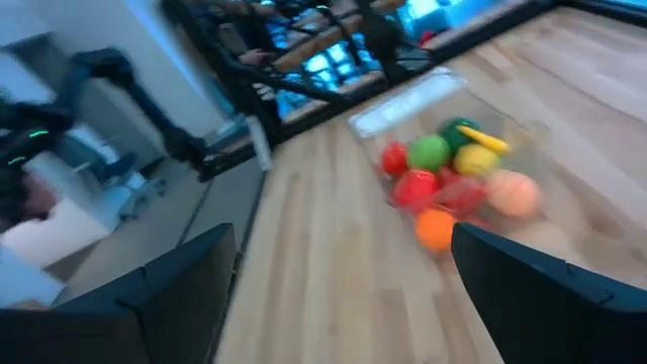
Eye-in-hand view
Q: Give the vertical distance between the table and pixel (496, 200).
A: About 3.9 cm
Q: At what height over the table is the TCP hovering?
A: About 25.6 cm
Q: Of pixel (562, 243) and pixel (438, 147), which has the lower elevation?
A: Pixel (562, 243)
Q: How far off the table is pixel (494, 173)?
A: About 4.4 cm
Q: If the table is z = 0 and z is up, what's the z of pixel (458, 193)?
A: About 5.5 cm
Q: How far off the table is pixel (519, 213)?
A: About 1.5 cm
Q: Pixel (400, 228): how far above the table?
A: About 0.0 cm
